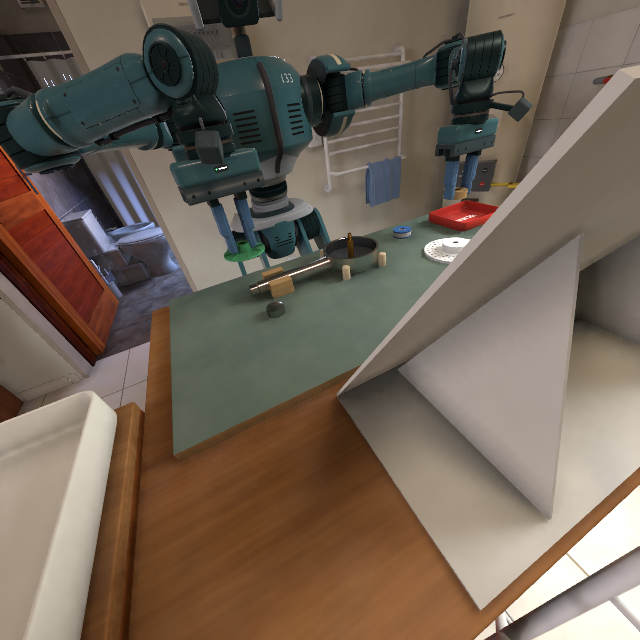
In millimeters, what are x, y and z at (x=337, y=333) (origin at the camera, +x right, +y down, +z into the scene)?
(25, 19, 383)

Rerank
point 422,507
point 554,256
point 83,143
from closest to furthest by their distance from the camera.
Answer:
point 554,256, point 422,507, point 83,143

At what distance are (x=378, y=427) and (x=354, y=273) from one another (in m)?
0.310

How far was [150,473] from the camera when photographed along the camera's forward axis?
0.902 feet

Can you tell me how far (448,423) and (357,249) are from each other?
395 mm

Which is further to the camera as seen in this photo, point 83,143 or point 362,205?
point 362,205

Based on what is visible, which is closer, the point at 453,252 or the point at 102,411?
the point at 102,411

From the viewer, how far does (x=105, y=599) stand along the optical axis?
0.187 m

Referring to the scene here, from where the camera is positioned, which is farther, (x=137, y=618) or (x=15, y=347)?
(x=15, y=347)

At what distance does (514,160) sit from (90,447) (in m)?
2.228

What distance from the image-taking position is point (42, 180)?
2.280m

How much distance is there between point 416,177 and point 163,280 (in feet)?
8.297

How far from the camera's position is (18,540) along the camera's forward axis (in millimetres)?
221

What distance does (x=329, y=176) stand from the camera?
5.446 ft

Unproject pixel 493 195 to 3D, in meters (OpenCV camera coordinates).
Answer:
(1.115, -0.800, 1.717)

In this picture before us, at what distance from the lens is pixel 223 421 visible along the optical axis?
11.57 inches

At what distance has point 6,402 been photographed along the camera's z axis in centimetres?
150.8

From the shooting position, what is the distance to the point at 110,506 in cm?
23.6

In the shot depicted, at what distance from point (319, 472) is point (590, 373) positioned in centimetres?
31.0

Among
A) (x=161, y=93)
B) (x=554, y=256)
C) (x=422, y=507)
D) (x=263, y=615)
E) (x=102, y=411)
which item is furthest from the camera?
(x=161, y=93)

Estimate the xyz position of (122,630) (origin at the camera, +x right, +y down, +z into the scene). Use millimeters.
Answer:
(-138, 217, 187)

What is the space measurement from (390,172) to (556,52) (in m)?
1.046

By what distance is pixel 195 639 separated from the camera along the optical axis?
0.591 feet
